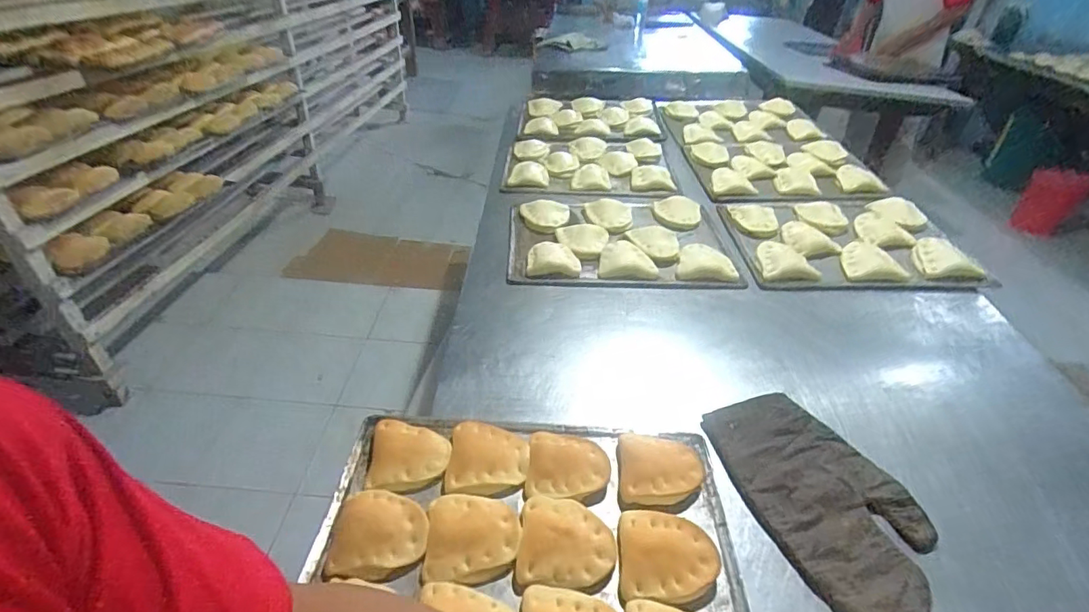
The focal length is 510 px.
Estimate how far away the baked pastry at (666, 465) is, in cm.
62.7
